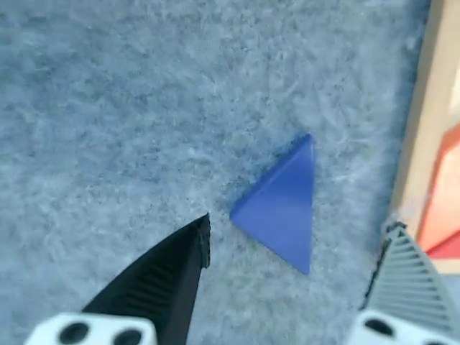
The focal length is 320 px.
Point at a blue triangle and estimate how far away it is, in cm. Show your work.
Pixel: (274, 213)
Edge pixels: (237, 201), (311, 204)
Size in pixels = √((311 - 237)² + (204 - 201)²) = 74 px
Physical size ≈ 3.0 cm
Depth = focal length × physical size / size in pixels = 320 × 3.0 / 74 = 13.0 cm
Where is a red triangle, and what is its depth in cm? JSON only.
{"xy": [448, 249], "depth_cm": 13.7}
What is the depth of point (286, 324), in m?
0.17
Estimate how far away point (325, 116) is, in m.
0.12
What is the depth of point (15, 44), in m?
0.11
